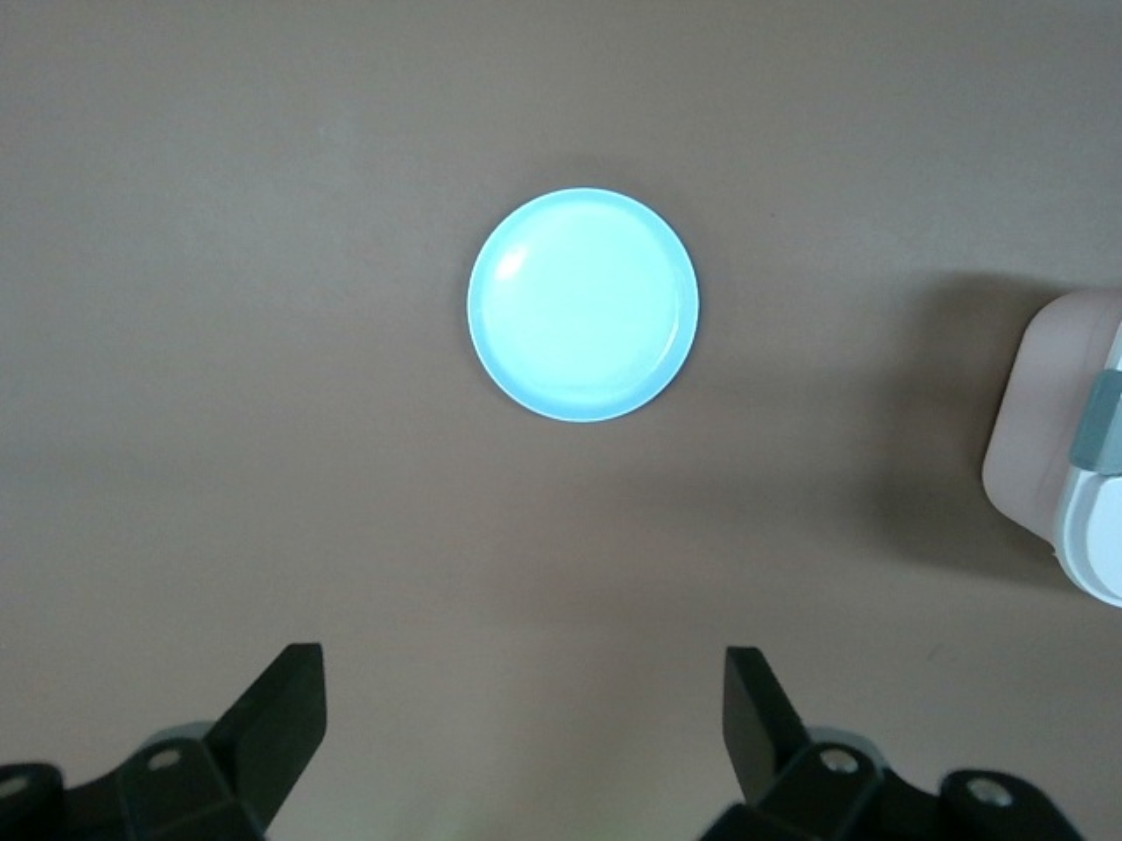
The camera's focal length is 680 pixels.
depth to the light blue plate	56cm
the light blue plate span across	18cm
